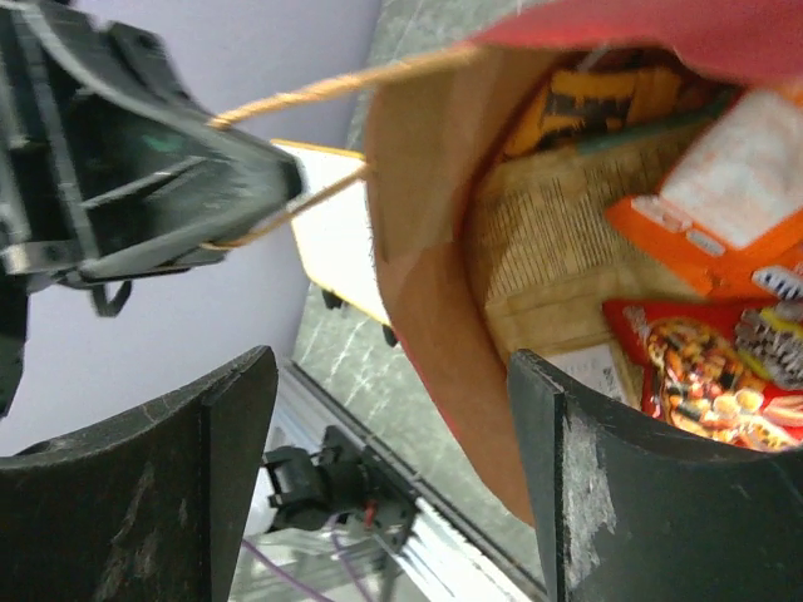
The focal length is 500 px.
Of two statements, 'the red chip packet at pixel (x=723, y=363) is left of the centre' and 'the red chip packet at pixel (x=723, y=363) is right of the centre', which is false, the first or the second?
the first
To slide the red chip packet at pixel (x=723, y=363) toward the centre of the photo, which side of it should you push on, left or right?
right
